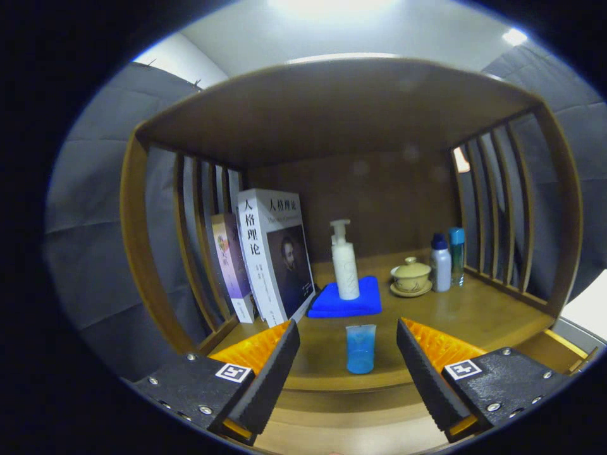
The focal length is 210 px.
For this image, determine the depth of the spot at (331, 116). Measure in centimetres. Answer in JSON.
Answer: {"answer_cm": 26.3}
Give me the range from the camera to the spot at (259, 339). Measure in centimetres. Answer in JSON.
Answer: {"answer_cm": 11.5}
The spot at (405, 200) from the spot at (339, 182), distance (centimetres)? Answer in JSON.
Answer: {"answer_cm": 17.0}
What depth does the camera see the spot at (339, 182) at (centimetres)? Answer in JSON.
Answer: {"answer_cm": 48.3}
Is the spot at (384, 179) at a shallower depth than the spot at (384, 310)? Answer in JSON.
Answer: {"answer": false}
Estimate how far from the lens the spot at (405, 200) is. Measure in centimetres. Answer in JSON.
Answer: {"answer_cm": 45.8}
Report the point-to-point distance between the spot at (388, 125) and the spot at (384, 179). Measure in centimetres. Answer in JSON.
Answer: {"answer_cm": 19.1}
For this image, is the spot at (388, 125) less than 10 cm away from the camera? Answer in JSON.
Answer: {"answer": false}
